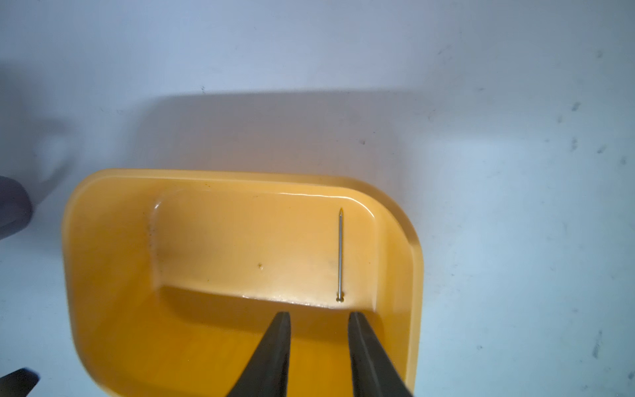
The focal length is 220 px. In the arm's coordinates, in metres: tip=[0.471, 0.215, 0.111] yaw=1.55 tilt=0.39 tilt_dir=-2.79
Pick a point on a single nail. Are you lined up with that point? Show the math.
Single nail: at (339, 253)
Where the gripper would land: (336, 248)
Offset right in the image ≈ 0.003 m
Offset up in the image ≈ -0.004 m
Image right, in the arm's axes = (cos(yaw), sin(yaw)) = (cos(1.55), sin(1.55)) = (0.021, 1.000)
Image up, in the arm's axes = (-sin(yaw), cos(yaw)) = (-1.000, 0.021)
Move = offset right × image right + offset up × image up = 0.003 × (0.021, 1.000) + (-0.004) × (-1.000, 0.021) = (0.004, 0.003) m
New position = tip + move = (0.471, 0.215) + (0.004, 0.003) = (0.475, 0.218) m
Distance to move = √(0.004² + 0.003²) = 0.005 m
Lined up (within 0.02 m)? 0.005 < 0.02, so yes
